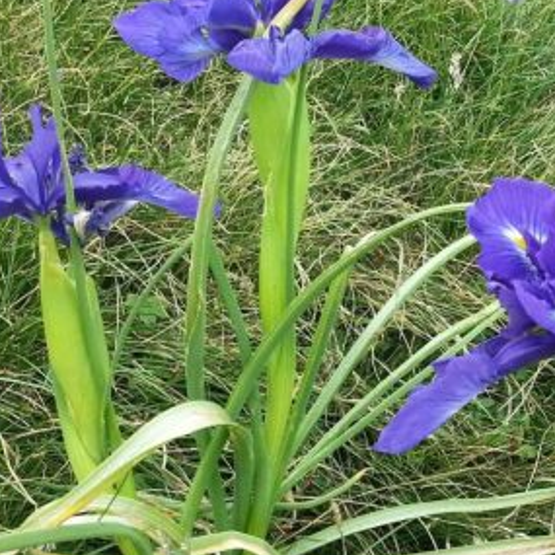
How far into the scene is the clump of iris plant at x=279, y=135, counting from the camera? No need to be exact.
873 millimetres.
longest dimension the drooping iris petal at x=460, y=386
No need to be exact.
76 millimetres.
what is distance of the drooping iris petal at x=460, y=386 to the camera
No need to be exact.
773 millimetres.
